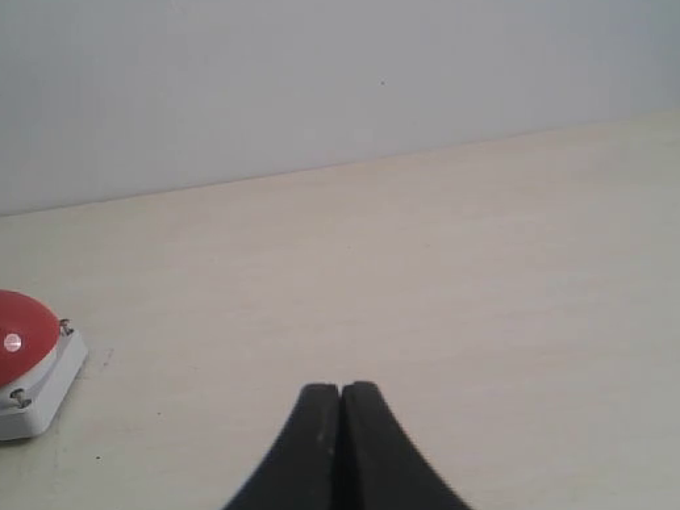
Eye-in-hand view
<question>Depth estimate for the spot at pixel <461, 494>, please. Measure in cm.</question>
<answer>Around 32.4 centimetres.</answer>
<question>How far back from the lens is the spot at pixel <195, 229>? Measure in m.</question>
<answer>It's roughly 0.601 metres from the lens.</answer>
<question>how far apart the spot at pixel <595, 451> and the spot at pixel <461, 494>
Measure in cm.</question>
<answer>Roughly 7.5 centimetres.</answer>
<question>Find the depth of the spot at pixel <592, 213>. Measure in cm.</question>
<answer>The depth is 54.1 centimetres.</answer>
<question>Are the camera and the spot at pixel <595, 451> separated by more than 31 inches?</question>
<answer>No.</answer>
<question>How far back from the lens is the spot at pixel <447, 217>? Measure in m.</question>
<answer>It's roughly 0.563 metres from the lens.</answer>
